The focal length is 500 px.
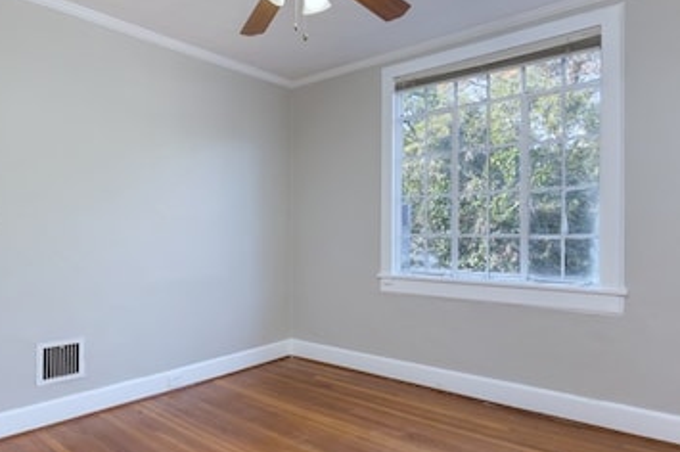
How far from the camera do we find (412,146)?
397cm

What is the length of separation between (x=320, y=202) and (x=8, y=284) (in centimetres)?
255

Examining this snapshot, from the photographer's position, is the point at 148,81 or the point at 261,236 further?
the point at 261,236

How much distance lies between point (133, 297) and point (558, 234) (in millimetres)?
2721

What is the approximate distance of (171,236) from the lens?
11.1 ft

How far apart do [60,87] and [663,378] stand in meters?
3.74

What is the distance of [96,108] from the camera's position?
9.52 ft

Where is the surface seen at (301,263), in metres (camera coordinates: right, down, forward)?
(-0.38, 0.34, 4.45)

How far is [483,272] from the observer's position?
3641mm

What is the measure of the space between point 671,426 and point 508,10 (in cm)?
251

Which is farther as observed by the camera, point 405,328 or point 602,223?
point 405,328

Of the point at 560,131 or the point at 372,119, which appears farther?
the point at 372,119

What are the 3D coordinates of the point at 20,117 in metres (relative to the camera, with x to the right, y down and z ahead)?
(-1.78, -0.61, 2.51)

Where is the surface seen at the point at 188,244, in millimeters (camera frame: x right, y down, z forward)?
(-1136, 137, 3530)

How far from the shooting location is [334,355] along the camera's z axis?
422 cm

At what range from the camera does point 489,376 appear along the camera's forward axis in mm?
3514

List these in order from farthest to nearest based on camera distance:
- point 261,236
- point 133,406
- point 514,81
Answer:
1. point 261,236
2. point 514,81
3. point 133,406

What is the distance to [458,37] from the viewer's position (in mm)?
3646

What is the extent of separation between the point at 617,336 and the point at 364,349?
1679mm

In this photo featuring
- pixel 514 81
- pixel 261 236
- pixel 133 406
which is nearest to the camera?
pixel 133 406

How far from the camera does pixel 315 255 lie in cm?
437

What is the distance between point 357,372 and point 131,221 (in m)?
2.15

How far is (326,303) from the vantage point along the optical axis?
430cm
